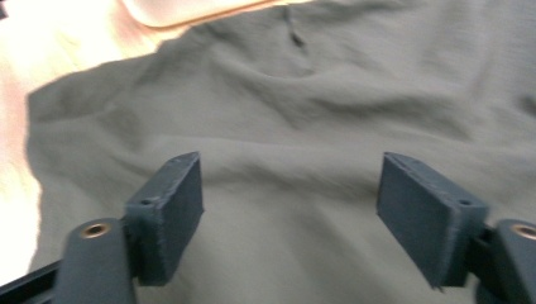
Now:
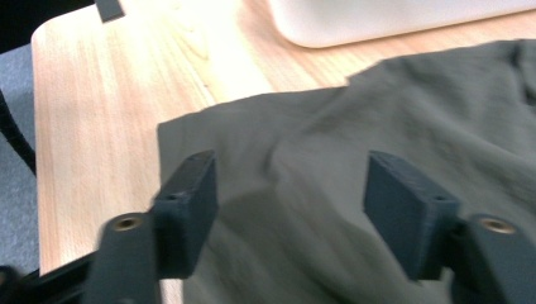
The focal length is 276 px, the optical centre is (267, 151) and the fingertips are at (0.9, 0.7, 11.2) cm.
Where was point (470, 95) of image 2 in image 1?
[256, 44]
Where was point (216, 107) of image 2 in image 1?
[74, 75]
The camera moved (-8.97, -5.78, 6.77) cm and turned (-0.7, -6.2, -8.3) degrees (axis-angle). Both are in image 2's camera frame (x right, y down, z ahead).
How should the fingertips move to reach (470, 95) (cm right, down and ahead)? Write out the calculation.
Same point in image 1: (256, 44)
Lens distortion: small
With the camera's turn undone = (256, 44) rotated by (0.7, 6.2, 8.3) degrees = (302, 41)
Shift in x = 302 - 470 = -168 px
Pixels from centre = 302 - 267 = 35 px
Depth = (focal length * move right - pixels from centre * move ahead) / shift = (276 * (-8.97) - 35 * 6.77) / (-168) = (-2475.72 - 236.95) / (-168) = -2712.67 / (-168) = 16.1 cm
Right of the camera ≈ 12.0 cm
Down from the camera ≈ -3.3 cm
Offset = (right, down, depth) - fingertips = (12.0, -3.3, 16.1) - (0.9, 0.7, 11.2) = (11.1, -4.0, 4.9) cm
Between the fingers? no
